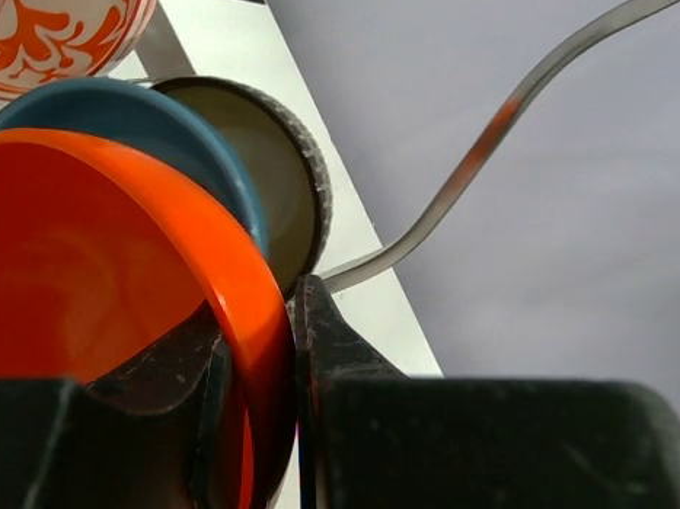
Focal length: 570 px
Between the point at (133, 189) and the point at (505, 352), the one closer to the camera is the point at (133, 189).
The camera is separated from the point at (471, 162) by 265 millimetres.
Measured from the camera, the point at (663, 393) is 606 millimetres away.
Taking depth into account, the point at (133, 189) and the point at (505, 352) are 593 millimetres apart.
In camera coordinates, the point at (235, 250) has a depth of 115 millimetres.
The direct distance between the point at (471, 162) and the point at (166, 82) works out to 140 millimetres.
